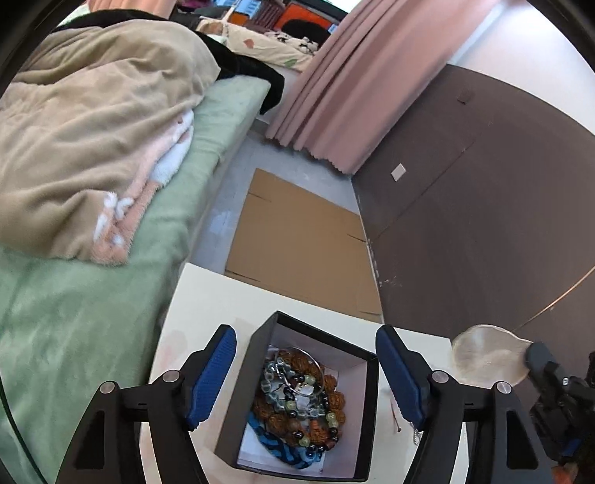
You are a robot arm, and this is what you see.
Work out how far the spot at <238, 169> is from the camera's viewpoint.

114.7 cm.

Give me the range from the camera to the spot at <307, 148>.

152.4 cm.

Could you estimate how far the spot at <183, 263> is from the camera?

27.5 cm.

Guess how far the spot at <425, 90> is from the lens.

118.7 cm.

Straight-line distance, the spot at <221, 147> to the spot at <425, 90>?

149.7 cm.

